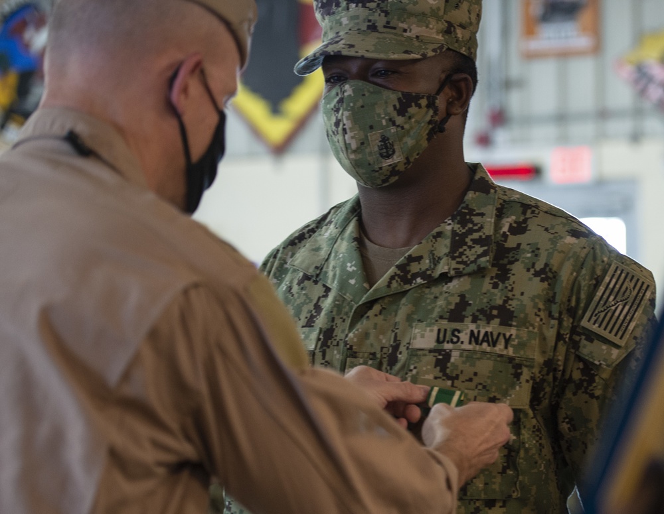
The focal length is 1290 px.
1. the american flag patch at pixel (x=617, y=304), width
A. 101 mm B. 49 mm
B. 49 mm
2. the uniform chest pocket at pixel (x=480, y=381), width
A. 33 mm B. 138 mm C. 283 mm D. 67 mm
B. 138 mm
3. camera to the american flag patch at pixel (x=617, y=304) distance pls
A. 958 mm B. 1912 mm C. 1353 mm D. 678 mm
C. 1353 mm
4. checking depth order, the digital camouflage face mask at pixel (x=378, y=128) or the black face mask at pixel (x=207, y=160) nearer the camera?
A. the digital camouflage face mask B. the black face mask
B. the black face mask
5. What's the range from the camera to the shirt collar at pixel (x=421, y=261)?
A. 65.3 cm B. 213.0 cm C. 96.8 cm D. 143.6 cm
D. 143.6 cm
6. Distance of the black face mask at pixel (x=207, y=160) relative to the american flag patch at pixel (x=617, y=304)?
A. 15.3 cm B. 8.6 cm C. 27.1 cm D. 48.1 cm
D. 48.1 cm
